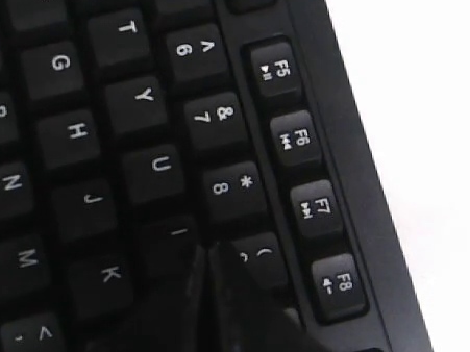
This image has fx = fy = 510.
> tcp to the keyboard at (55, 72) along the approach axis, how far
3.3 centimetres
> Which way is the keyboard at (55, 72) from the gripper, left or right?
left
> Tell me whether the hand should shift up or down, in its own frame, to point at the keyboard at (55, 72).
up
